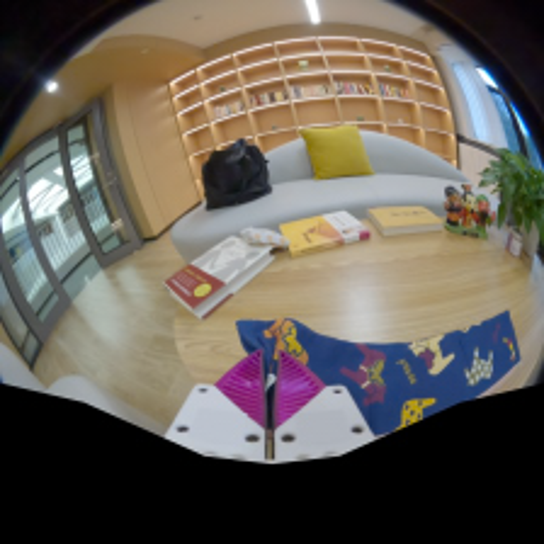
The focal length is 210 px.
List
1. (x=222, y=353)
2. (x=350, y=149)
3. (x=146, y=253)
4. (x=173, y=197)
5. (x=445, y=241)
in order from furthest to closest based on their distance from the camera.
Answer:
(x=173, y=197)
(x=146, y=253)
(x=350, y=149)
(x=445, y=241)
(x=222, y=353)

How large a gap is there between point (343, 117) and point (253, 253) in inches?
107.82

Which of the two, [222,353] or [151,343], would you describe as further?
[151,343]

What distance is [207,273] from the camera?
430 mm

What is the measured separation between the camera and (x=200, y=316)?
0.367 m

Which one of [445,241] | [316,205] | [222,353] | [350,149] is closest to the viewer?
[222,353]

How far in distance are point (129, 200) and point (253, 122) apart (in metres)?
1.833

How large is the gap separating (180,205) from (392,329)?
2.901m

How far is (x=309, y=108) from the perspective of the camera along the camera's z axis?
6.980ft

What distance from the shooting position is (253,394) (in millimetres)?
90

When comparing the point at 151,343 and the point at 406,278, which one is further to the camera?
the point at 151,343

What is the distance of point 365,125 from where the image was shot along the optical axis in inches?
82.42

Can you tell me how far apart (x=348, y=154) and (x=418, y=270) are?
1.098m

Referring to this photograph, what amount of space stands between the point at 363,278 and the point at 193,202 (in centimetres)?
297.2

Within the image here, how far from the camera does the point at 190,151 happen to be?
2.611m

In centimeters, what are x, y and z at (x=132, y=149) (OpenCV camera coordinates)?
(-156.3, -136.1, 166.4)

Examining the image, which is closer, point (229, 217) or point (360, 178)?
point (229, 217)

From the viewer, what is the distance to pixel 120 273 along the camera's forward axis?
182.4cm

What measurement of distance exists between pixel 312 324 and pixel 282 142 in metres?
2.870

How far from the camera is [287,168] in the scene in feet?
4.281

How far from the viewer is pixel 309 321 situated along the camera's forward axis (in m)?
0.320

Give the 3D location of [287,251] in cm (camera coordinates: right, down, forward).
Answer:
(3.7, -4.7, 50.2)

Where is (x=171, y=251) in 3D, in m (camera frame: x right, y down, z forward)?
(-0.973, -0.192, 1.879)
